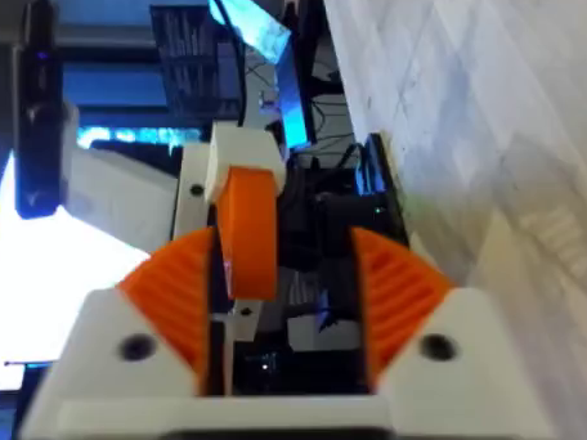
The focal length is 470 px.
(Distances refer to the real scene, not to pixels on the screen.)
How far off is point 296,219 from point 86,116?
2.423 m

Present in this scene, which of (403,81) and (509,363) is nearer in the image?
(509,363)

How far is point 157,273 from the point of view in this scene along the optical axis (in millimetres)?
137

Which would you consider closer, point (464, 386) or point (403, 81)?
point (464, 386)

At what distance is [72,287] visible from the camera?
2079mm

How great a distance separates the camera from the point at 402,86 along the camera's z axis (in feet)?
1.379

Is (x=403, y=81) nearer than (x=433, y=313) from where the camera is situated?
No

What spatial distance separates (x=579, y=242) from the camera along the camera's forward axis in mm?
221

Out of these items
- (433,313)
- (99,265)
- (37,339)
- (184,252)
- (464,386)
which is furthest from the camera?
(99,265)

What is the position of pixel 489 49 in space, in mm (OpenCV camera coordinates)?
(119, -104, 290)

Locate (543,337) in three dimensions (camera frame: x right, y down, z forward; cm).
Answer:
(12.8, 6.0, 24.6)

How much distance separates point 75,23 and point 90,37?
13.3cm

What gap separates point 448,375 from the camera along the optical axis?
0.106 m

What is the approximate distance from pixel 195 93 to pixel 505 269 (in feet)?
5.371

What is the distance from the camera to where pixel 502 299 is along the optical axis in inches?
11.00

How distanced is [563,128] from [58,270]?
7.369 feet

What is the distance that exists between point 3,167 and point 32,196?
2373mm

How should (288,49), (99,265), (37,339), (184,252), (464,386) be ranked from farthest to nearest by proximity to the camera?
(99,265) > (37,339) > (288,49) > (184,252) > (464,386)

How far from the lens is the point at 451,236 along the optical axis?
33.8 cm

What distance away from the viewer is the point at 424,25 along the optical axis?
0.377m

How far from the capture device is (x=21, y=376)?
73.34 inches

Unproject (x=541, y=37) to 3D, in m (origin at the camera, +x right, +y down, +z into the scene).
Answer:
(0.127, -0.093, 0.245)

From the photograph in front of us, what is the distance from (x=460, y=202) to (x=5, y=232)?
234.2 cm
